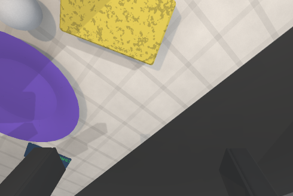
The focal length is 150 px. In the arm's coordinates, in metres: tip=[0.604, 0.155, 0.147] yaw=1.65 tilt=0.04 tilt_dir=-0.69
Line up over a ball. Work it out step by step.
Ball: pixel (16, 7)
Spot straight below the gripper: (154, 74)
Error right in the picture ≈ -0.129 m
Error up in the picture ≈ 0.078 m
Picture right, in the arm's axes = (cos(yaw), sin(yaw)) = (cos(1.65), sin(1.65)) = (-0.079, 0.997)
Picture up, in the arm's axes = (-sin(yaw), cos(yaw)) = (-0.997, -0.079)
Move = error right × picture right + error up × picture up = -0.129 × (-0.079, 0.997) + 0.078 × (-0.997, -0.079) = (-0.068, -0.135) m
New position = tip + move = (0.604, 0.155) + (-0.068, -0.135) = (0.536, 0.020) m
Distance to move = √((-0.068)² + (-0.135)²) = 0.151 m
Lined up before moving (within 0.02 m)? 0.151 ≥ 0.02, so no
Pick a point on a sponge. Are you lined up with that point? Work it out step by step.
Sponge: pixel (112, 9)
Spot straight below the gripper: (154, 74)
Error right in the picture ≈ -0.040 m
Error up in the picture ≈ 0.079 m
Picture right, in the arm's axes = (cos(yaw), sin(yaw)) = (cos(1.65), sin(1.65)) = (-0.079, 0.997)
Picture up, in the arm's axes = (-sin(yaw), cos(yaw)) = (-0.997, -0.079)
Move = error right × picture right + error up × picture up = -0.040 × (-0.079, 0.997) + 0.079 × (-0.997, -0.079) = (-0.076, -0.046) m
New position = tip + move = (0.604, 0.155) + (-0.076, -0.046) = (0.528, 0.109) m
Distance to move = √((-0.076)² + (-0.046)²) = 0.089 m
Lined up (within 0.02 m)? 0.089 ≥ 0.02, so no
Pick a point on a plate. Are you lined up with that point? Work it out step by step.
Plate: pixel (29, 92)
Spot straight below the gripper: (154, 74)
Error right in the picture ≈ -0.191 m
Error up in the picture ≈ -0.033 m
Picture right, in the arm's axes = (cos(yaw), sin(yaw)) = (cos(1.65), sin(1.65)) = (-0.079, 0.997)
Picture up, in the arm's axes = (-sin(yaw), cos(yaw)) = (-0.997, -0.079)
Move = error right × picture right + error up × picture up = -0.191 × (-0.079, 0.997) + (-0.033) × (-0.997, -0.079) = (0.048, -0.188) m
New position = tip + move = (0.604, 0.155) + (0.048, -0.188) = (0.652, -0.033) m
Distance to move = √(0.048² + (-0.188)²) = 0.194 m
Lined up (within 0.02 m)? 0.194 ≥ 0.02, so no
